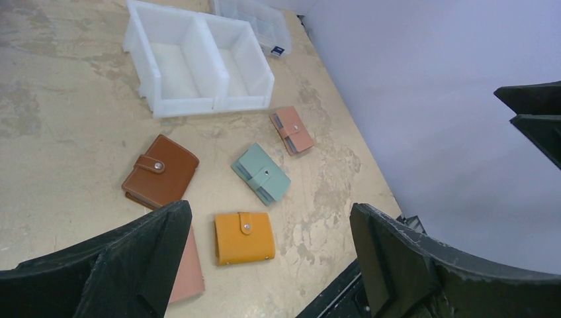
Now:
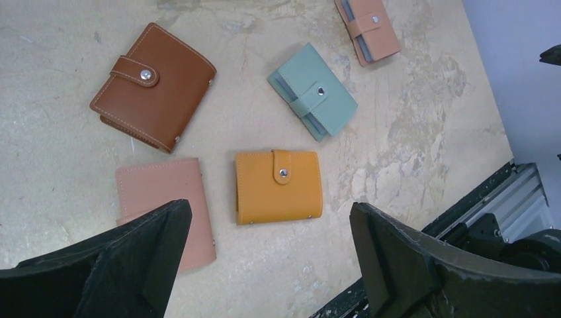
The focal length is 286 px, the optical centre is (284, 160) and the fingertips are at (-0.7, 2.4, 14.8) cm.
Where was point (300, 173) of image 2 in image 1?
[258, 227]
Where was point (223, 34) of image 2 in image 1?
[201, 139]
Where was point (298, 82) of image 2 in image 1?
[252, 167]
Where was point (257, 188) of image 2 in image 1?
[230, 238]
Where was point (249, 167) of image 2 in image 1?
[224, 223]
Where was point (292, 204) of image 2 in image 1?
[254, 248]
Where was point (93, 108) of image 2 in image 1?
[123, 188]
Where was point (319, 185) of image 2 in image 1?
[271, 236]
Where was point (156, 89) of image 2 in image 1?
[164, 174]
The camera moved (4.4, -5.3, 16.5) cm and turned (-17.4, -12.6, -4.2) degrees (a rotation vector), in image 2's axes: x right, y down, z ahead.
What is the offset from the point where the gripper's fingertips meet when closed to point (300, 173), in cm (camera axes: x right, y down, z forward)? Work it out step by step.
Match in image 1: (258, 227)
Lens distortion: small
With the camera's turn undone = (258, 227) rotated by (17.4, 12.6, 4.2) degrees = (320, 139)
Parallax in y = 139 - 173 = -34 px
Pixels from centre = 139 - 160 = -21 px
Depth = (focal length × move down - pixels from centre × move ahead) / parallax = (286 × (-5.3) - (-21) × 16.5) / (-34) = (-1515.8 - (-346.5)) / (-34) = -1169.3 / (-34) = 34.4 cm
Right of the camera = (x - centre x) × depth / focal length = (300 - 284) × 34.4 / 286 = 1.9 cm
Down from the camera = (y - centre y) × depth / focal length = (173 - 160) × 34.4 / 286 = 1.6 cm
Offset = (right, down, depth) - fingertips = (1.9, 1.6, 34.4) - (-0.7, 2.4, 14.8) = (2.6, -0.8, 19.6) cm
Between the fingers? no
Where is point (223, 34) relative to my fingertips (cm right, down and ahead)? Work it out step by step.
Match in image 1: (201, 139)
Lens distortion: small
With the camera's turn undone = (201, 139) rotated by (17.4, 12.6, 4.2) degrees = (268, 45)
Parallax in x = 268 - 223 = 45 px
Pixels from centre = 268 - 284 = -16 px
Depth = (focal length × move right - pixels from centre × move ahead) / parallax = (286 × 4.4 - (-16) × 16.5) / 45 = (1258.4 - (-264)) / 45 = 1522.4 / 45 = 33.8 cm
Right of the camera = (x - centre x) × depth / focal length = (223 - 284) × 33.8 / 286 = -7.2 cm
Down from the camera = (y - centre y) × depth / focal length = (34 - 160) × 33.8 / 286 = -14.9 cm
Offset = (right, down, depth) - fingertips = (-7.2, -14.9, 33.8) - (-0.7, 2.4, 14.8) = (-6.5, -17.3, 19.0) cm
Between the fingers? no
